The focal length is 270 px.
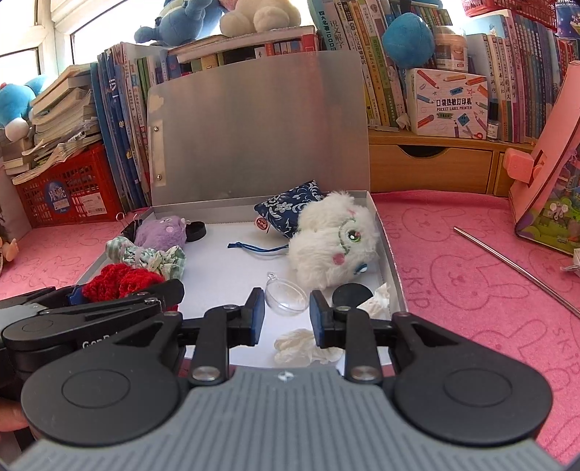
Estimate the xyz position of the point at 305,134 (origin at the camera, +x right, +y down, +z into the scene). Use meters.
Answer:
(0.020, -0.124, 0.319)

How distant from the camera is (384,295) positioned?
175 millimetres

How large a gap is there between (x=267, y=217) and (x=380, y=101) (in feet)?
0.829

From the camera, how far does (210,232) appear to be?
33.0 centimetres

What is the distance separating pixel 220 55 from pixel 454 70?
33.2 centimetres

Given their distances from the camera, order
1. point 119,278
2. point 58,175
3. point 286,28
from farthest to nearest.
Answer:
point 58,175, point 286,28, point 119,278

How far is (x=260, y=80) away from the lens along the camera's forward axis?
30.7cm

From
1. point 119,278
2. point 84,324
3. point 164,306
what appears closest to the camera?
point 84,324

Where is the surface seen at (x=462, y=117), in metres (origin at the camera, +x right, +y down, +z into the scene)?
(0.239, -0.161, 0.293)

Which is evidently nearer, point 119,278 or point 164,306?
point 164,306

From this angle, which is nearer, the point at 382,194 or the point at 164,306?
the point at 164,306

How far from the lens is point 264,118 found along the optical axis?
32.2cm

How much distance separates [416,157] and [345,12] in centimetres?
24.1

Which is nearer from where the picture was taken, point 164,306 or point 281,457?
point 281,457

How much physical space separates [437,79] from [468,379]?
363 millimetres

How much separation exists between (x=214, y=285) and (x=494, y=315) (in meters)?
0.256

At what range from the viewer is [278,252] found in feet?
0.918

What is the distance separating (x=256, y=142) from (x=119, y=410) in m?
0.332

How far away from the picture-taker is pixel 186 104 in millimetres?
330

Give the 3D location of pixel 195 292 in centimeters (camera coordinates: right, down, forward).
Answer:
(-8.9, 5.4, 24.2)

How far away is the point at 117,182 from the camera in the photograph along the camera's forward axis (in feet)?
1.269

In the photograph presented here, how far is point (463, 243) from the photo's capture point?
0.259 m

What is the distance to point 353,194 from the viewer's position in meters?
0.314
